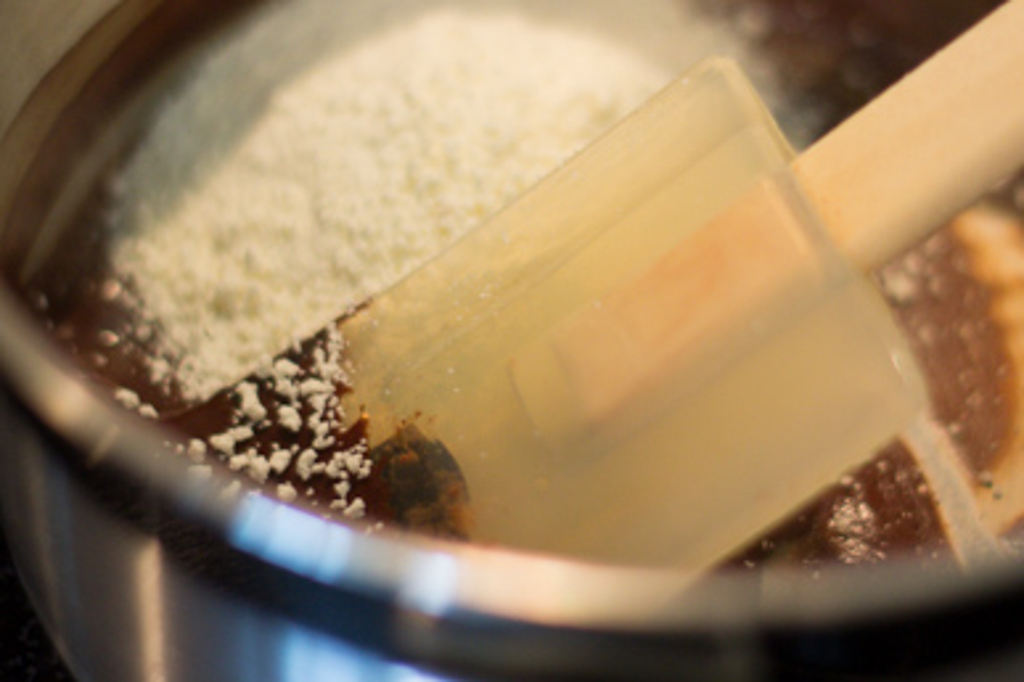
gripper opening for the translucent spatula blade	2.0 inches
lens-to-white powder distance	13.3 inches
